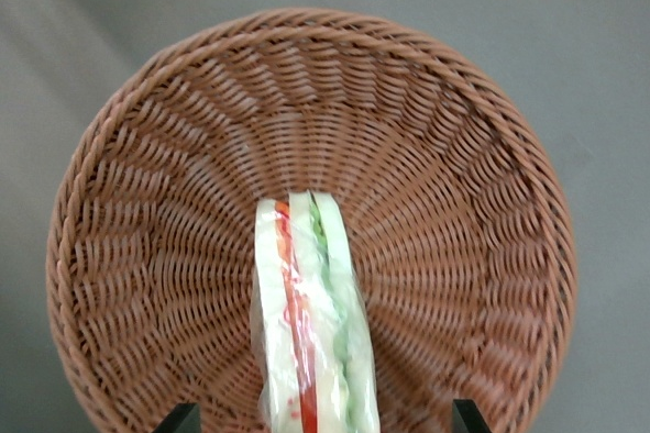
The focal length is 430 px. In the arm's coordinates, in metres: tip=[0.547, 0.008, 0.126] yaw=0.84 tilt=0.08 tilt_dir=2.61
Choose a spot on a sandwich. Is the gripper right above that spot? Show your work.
Sandwich: pixel (314, 340)
Where the gripper would land: (328, 363)
Error right in the picture ≈ -0.007 m
Error up in the picture ≈ 0.008 m
Picture right, in the arm's axes = (cos(yaw), sin(yaw)) = (cos(0.84), sin(0.84)) = (0.667, 0.745)
Picture up, in the arm's axes = (-sin(yaw), cos(yaw)) = (-0.745, 0.667)
Move = error right × picture right + error up × picture up = -0.007 × (0.667, 0.745) + 0.008 × (-0.745, 0.667) = (-0.011, 0.000) m
New position = tip + move = (0.547, 0.008) + (-0.011, 0.000) = (0.536, 0.008) m
Length of the move = √((-0.011)² + 0.000²) = 0.011 m
Lined up (within 0.02 m)? 0.011 < 0.02, so yes
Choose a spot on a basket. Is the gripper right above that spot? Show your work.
Basket: pixel (462, 146)
Where the gripper would land: (328, 363)
Error right in the picture ≈ 0.077 m
Error up in the picture ≈ 0.106 m
Picture right, in the arm's axes = (cos(yaw), sin(yaw)) = (cos(0.84), sin(0.84)) = (0.667, 0.745)
Picture up, in the arm's axes = (-sin(yaw), cos(yaw)) = (-0.745, 0.667)
Move = error right × picture right + error up × picture up = 0.077 × (0.667, 0.745) + 0.106 × (-0.745, 0.667) = (-0.028, 0.128) m
New position = tip + move = (0.547, 0.008) + (-0.028, 0.128) = (0.519, 0.136) m
Length of the move = √((-0.028)² + 0.128²) = 0.131 m
Lined up (within 0.02 m)? 0.131 ≥ 0.02, so no
